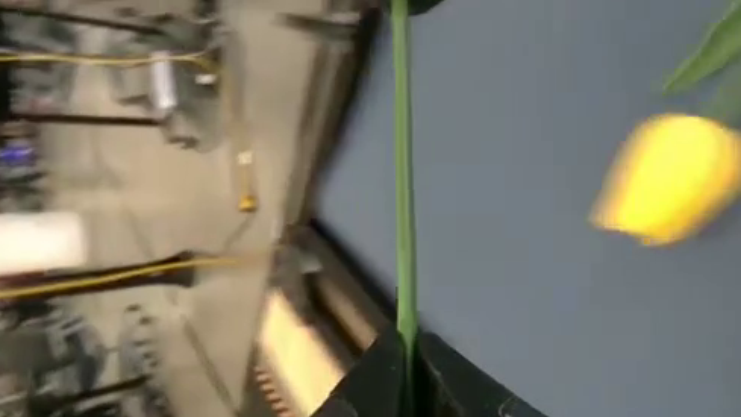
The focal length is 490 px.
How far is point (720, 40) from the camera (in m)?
0.180
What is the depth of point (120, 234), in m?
3.849
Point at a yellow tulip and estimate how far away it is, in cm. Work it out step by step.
Location: (687, 161)
Endpoints: (653, 244), (705, 118)
Span in pixels = sqrt((705 - 653)^2 + (244 - 118)^2) = 136 px
Real span: about 5.1 cm
Distance from the camera = focal length * real span / span in pixels = 490 * 5.1 / 136 = 18.4 cm
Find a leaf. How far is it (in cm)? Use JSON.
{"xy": [717, 50], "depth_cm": 18.1}
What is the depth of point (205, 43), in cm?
267.8
